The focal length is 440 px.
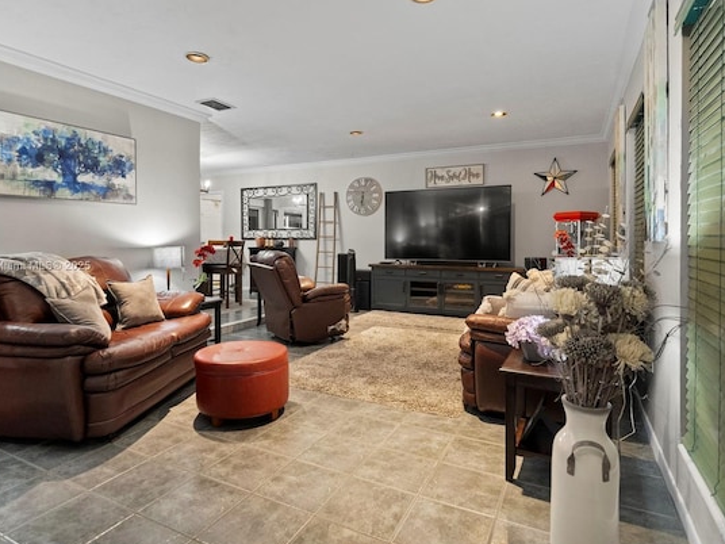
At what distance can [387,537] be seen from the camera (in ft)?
5.54

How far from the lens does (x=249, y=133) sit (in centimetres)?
555

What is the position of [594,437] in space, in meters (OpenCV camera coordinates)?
(0.74, 0.53, 1.45)

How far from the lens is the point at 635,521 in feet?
5.97

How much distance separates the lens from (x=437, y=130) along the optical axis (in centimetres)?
552

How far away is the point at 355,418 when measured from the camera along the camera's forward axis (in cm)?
280

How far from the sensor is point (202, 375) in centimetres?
267

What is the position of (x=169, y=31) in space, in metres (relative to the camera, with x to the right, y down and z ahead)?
(-1.27, -1.59, 2.88)

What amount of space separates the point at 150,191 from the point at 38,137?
1061mm

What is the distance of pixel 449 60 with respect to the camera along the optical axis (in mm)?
3401

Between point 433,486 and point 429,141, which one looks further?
point 429,141

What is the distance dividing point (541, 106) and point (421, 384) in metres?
3.15

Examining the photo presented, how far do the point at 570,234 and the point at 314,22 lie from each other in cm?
379

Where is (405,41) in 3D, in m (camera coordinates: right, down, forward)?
(0.29, -1.60, 3.07)

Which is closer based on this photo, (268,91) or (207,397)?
(207,397)

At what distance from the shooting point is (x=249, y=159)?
23.9 feet

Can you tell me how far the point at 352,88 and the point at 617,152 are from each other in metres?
2.50

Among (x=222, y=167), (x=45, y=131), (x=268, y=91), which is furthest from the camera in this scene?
(x=222, y=167)

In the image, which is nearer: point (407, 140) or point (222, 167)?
point (407, 140)

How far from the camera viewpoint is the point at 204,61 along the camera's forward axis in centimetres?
336

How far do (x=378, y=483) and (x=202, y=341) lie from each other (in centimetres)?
195

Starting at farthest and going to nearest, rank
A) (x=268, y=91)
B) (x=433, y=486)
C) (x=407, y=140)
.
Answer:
1. (x=407, y=140)
2. (x=268, y=91)
3. (x=433, y=486)

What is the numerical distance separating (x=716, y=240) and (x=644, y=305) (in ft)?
1.36
